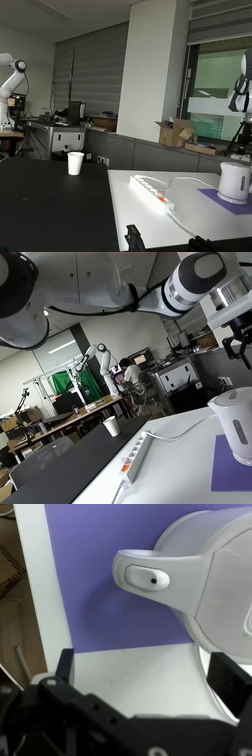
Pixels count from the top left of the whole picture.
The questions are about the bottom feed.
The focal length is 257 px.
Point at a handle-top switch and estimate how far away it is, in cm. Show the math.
Location: (144, 576)
Edges: (124, 575), (169, 583)
Size in the image = sqrt((169 - 124)**2 + (583 - 575)**2) = 46 px
Physical size ~ 3.8 cm
Depth = focal length * physical size / size in the image = 257 * 3.8 / 46 = 21.2 cm
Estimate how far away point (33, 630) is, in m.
1.206
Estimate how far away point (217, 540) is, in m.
0.185
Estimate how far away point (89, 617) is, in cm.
40.2
